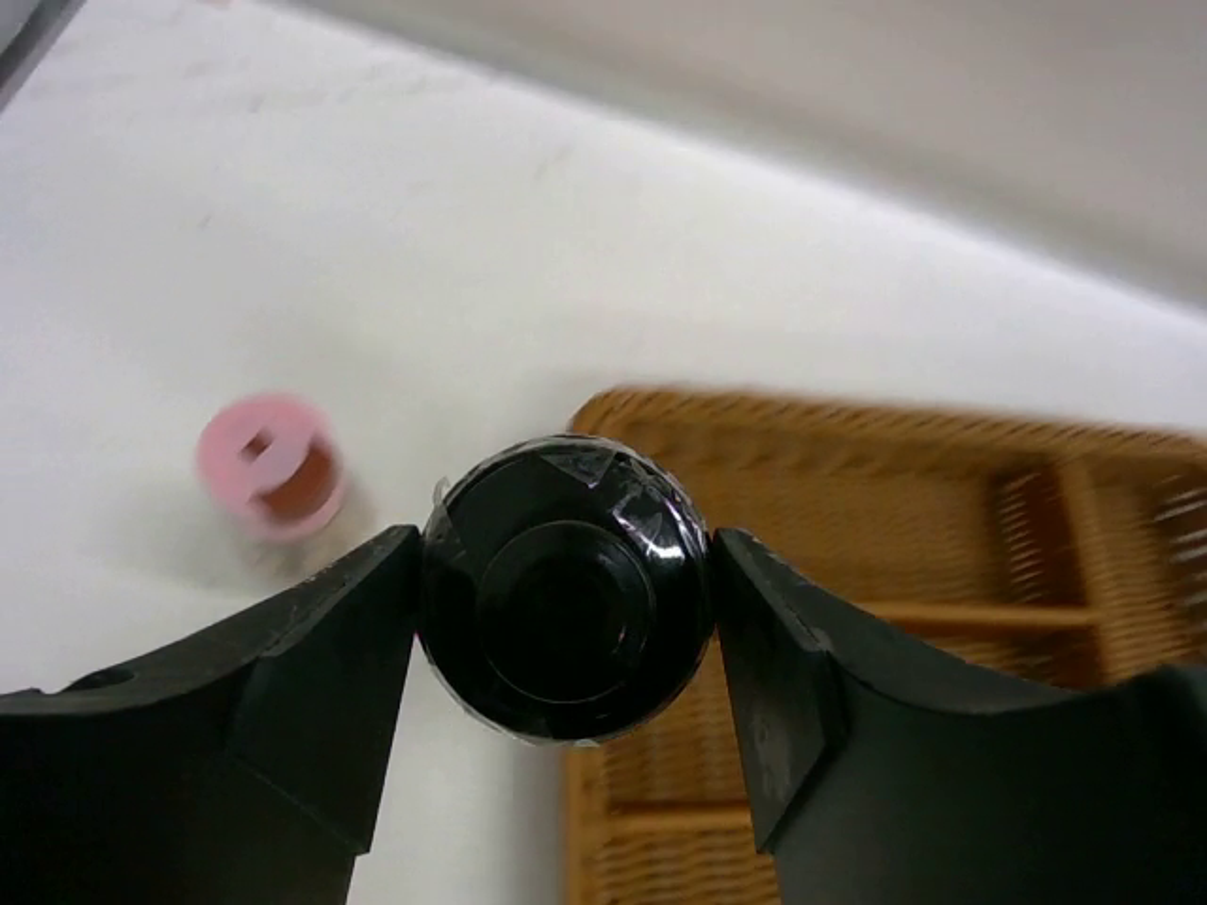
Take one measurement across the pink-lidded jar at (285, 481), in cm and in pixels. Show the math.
Real size ≈ 4.4 cm
Edges: (224, 512), (340, 454)
Size in pixels = √((340 - 224)² + (512 - 454)²) = 130 px
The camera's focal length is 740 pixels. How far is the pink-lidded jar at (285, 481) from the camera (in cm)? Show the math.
Distance = focal length × real size / size in pixels = 740 × 4.4 / 130 = 25.0 cm
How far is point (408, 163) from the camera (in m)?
0.447
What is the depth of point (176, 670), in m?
0.077
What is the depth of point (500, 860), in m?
0.324
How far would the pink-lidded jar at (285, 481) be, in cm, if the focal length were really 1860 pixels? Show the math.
Distance = focal length × real size / size in pixels = 1860 × 4.4 / 130 = 63.0 cm
